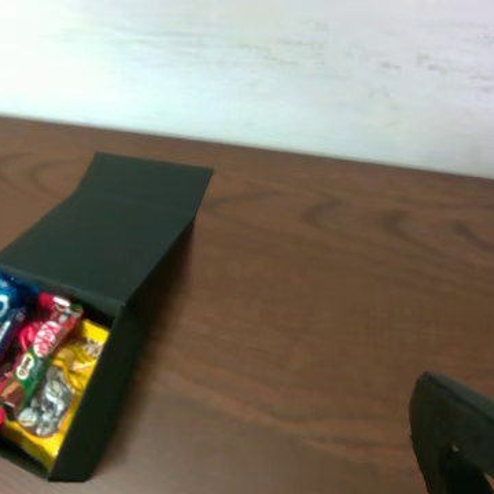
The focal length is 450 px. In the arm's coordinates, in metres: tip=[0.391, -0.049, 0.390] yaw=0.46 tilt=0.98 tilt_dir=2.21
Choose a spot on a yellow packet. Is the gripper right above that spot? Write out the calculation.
Yellow packet: at (37, 431)
Going straight down, the gripper lands at: (292, 482)
Gap right in the image ≈ -0.255 m
Gap up in the image ≈ 0.045 m
Image right, in the arm's axes = (cos(yaw), sin(yaw)) = (cos(0.46), sin(0.46)) = (0.896, 0.444)
Image up, in the arm's axes = (-sin(yaw), cos(yaw)) = (-0.444, 0.896)
Move = gap right · image right + gap up · image up = -0.255 · (0.896, 0.444) + 0.045 · (-0.444, 0.896) = (-0.248, -0.073) m
New position = tip + move = (0.391, -0.049) + (-0.248, -0.073) = (0.143, -0.122) m
Length of the move = √((-0.248)² + (-0.073)²) = 0.259 m
Lined up (within 0.02 m)? 0.259 ≥ 0.02, so no
